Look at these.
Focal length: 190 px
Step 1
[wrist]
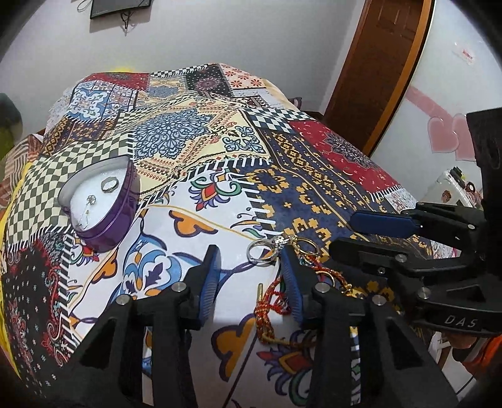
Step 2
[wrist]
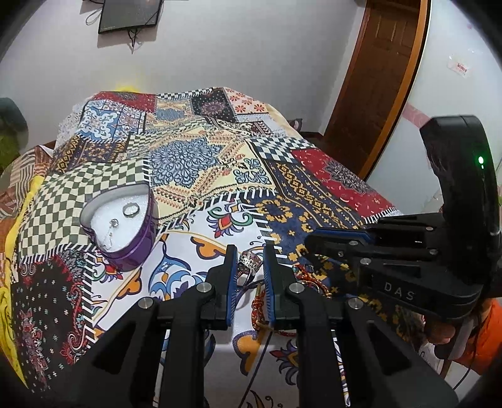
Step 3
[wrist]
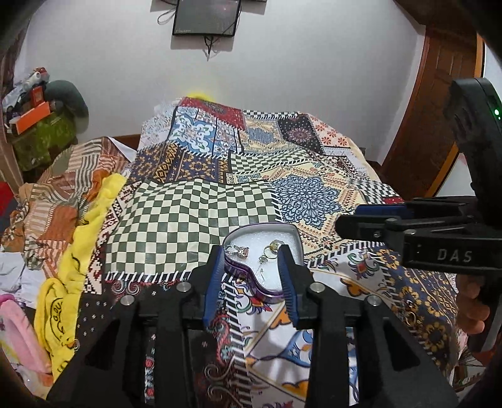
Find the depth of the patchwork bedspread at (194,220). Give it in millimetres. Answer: 261 mm
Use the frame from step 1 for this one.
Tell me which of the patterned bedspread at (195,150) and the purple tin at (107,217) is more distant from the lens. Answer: the patterned bedspread
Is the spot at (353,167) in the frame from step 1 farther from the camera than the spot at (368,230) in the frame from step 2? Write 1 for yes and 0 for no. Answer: 1
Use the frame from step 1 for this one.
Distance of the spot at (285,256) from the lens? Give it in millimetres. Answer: 108 mm
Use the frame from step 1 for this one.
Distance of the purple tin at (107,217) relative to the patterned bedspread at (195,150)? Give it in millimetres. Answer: 127 mm
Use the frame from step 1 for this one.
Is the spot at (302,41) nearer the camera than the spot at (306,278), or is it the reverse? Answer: the spot at (306,278)
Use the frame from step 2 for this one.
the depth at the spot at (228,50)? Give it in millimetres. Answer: 1085 mm
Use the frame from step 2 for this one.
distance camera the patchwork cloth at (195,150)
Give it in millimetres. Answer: 294 mm
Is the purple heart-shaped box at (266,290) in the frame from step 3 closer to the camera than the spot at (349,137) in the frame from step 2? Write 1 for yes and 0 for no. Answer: 1
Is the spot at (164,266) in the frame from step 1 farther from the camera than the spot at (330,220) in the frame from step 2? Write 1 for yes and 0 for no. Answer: 0
